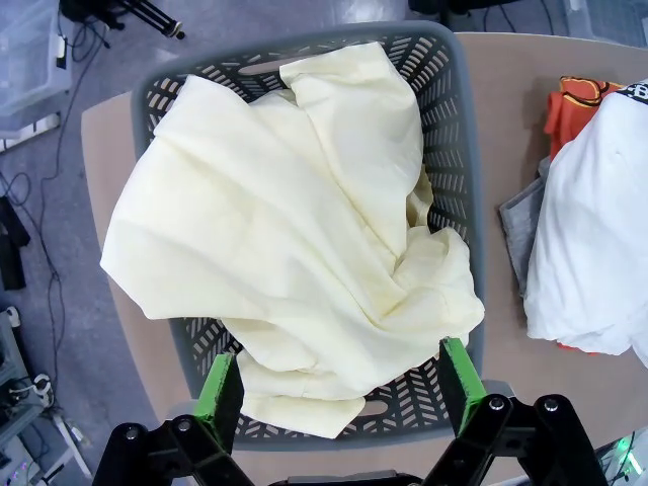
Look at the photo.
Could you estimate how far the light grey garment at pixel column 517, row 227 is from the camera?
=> 12.8 inches
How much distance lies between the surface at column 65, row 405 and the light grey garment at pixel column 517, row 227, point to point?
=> 86.7 inches
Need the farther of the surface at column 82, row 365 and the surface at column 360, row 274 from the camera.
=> The surface at column 82, row 365
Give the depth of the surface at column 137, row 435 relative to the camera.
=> 3.4 inches
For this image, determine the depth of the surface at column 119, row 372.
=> 56.5 inches
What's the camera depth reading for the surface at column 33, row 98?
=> 44.2 inches
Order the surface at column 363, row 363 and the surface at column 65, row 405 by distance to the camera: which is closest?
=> The surface at column 363, row 363
